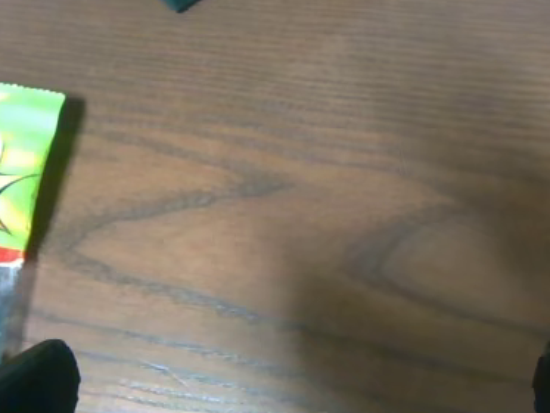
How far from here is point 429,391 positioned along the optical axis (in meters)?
0.185

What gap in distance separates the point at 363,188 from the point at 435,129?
4.7cm

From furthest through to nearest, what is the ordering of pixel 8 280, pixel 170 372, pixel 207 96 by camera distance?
pixel 207 96
pixel 8 280
pixel 170 372

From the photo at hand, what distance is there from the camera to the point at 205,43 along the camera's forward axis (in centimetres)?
26.2

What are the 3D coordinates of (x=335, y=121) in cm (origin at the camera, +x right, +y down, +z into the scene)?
(3.0, -4.2, 23.5)

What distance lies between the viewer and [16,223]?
0.216m

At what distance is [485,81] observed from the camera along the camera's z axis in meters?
0.233

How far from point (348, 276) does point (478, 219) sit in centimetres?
6.4

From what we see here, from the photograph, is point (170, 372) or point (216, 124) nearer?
point (170, 372)

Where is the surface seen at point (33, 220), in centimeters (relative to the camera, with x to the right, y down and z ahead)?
(-11.5, 0.7, 23.3)

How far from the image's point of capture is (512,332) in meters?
0.189

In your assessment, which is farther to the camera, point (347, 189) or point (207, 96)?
point (207, 96)

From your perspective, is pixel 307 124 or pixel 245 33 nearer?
pixel 307 124

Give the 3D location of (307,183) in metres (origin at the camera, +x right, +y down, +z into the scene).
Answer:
(0.016, -0.011, 0.224)

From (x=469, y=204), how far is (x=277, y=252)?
89mm

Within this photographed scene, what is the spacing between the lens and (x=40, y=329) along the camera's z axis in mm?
213

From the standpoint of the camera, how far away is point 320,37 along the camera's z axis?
0.255 meters

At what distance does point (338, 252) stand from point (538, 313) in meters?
0.086

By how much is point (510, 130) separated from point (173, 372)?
188 millimetres

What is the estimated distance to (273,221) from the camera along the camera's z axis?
21.9 cm

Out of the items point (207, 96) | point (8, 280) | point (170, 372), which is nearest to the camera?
point (170, 372)

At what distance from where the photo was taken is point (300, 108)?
24.0 centimetres

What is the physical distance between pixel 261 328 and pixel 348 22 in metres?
0.167
